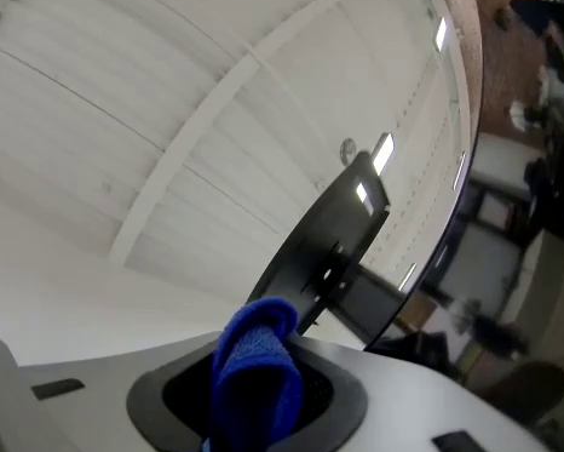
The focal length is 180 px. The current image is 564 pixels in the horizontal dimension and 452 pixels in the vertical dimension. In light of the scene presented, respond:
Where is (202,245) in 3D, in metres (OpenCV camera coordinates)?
(-0.592, 0.145, 1.278)

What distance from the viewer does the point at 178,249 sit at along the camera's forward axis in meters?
1.18

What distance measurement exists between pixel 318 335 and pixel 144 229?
7.513 ft

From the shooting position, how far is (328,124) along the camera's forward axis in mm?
1418

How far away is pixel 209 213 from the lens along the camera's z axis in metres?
1.21

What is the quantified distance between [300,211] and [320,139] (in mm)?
634

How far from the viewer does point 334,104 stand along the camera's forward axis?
1370mm

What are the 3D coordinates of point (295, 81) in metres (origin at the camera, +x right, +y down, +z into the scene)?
(0.128, -1.017, 1.123)

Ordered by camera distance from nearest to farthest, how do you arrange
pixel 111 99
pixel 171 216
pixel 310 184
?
pixel 111 99 → pixel 171 216 → pixel 310 184

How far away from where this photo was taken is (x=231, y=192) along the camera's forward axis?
4.052 ft

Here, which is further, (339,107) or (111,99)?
(339,107)

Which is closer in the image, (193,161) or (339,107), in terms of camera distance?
(193,161)

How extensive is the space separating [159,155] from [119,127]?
0.932 ft

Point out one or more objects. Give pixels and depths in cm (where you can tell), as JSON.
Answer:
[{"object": "ceiling", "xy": [168, 80], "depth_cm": 74.6}, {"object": "blue cloth", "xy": [254, 389]}]

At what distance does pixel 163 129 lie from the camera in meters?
0.85

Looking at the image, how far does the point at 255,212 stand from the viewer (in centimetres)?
141.7

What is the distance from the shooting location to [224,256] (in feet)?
4.68

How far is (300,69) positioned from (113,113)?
1.24 meters
